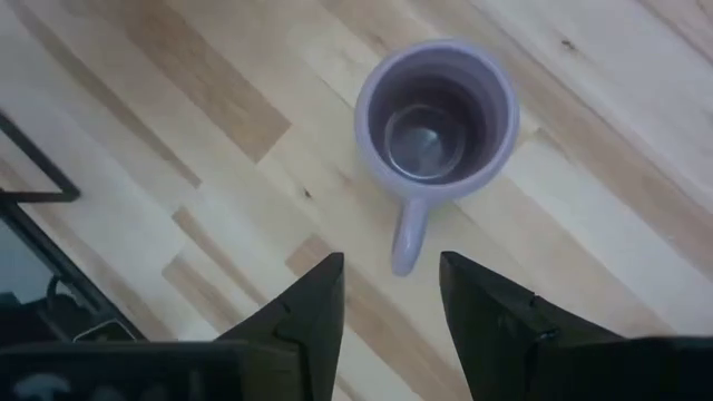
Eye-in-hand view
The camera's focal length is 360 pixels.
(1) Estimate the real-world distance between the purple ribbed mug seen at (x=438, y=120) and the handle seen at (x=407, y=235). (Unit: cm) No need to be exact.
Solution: Around 12cm.
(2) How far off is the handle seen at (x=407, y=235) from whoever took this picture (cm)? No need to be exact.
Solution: Around 20cm.
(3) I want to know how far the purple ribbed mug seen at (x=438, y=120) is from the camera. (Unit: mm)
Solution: It's about 283mm away.
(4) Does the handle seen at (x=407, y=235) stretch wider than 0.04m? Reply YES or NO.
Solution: NO.
